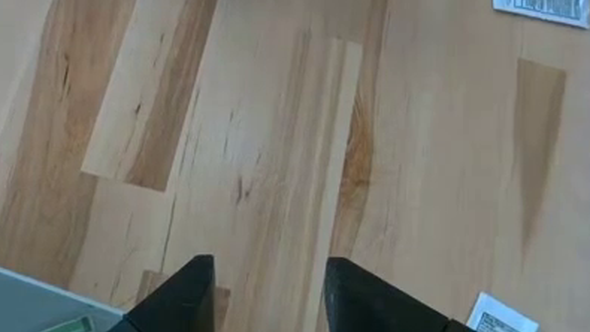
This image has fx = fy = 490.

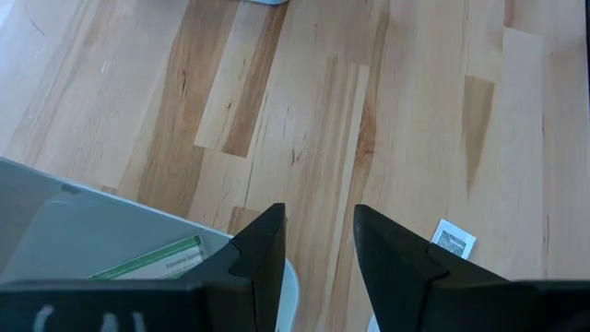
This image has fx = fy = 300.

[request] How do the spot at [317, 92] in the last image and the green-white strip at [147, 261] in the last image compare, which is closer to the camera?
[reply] the green-white strip at [147, 261] in the last image
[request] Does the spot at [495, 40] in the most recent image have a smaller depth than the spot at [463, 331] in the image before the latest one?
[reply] nope
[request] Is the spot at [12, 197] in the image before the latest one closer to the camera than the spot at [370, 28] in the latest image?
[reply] yep
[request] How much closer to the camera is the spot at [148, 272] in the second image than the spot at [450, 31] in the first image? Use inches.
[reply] 3.9 inches
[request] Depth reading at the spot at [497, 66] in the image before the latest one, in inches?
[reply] 12.1 inches
